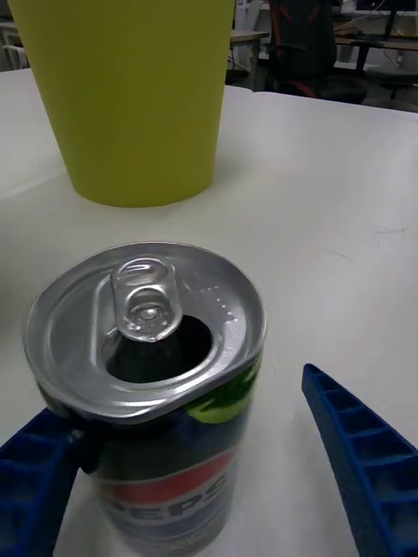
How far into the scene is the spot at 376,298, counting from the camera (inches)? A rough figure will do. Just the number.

9

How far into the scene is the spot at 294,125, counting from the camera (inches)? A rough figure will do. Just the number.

22

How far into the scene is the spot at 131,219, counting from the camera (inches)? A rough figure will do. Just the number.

12

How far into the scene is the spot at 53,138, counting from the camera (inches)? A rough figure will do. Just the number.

19

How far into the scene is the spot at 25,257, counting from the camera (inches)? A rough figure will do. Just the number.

10

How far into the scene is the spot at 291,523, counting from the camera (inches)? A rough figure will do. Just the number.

5

